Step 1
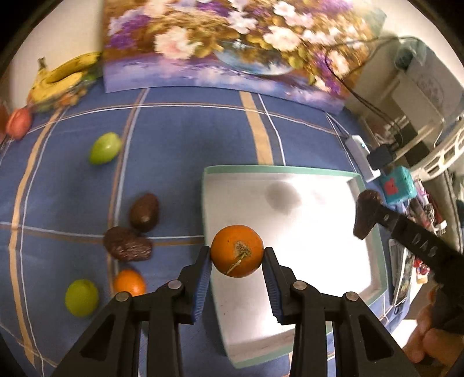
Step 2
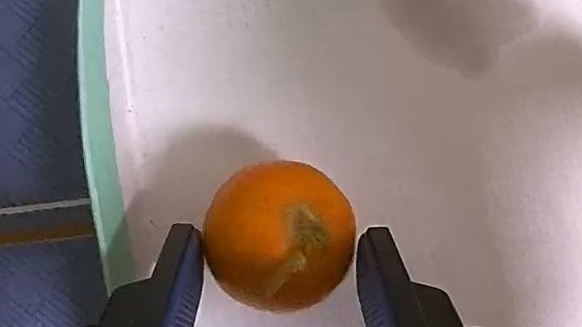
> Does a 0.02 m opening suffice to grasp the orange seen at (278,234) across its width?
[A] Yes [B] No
B
